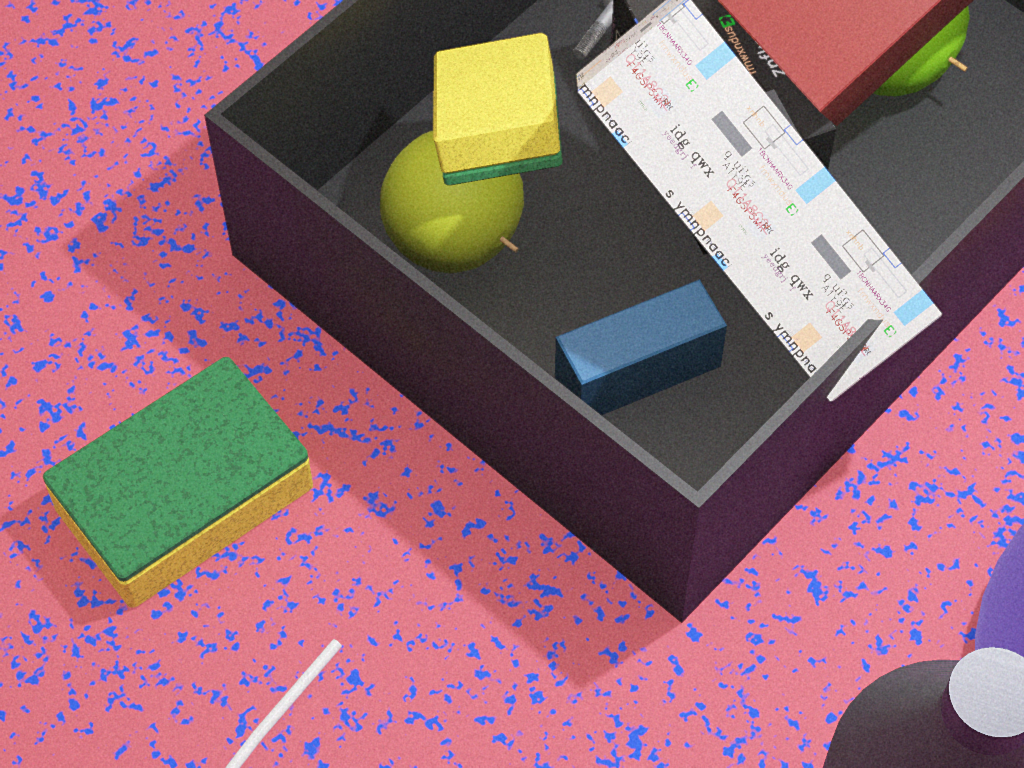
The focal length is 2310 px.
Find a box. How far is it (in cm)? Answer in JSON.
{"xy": [753, 191], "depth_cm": 100.4}
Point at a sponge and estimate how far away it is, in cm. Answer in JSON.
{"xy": [496, 110], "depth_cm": 107.9}
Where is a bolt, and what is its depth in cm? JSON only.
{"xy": [594, 32], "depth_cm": 122.6}
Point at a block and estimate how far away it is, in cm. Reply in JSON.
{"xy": [642, 349], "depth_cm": 109.5}
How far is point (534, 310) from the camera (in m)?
1.154
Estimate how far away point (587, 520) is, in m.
1.071
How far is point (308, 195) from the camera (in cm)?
104.8
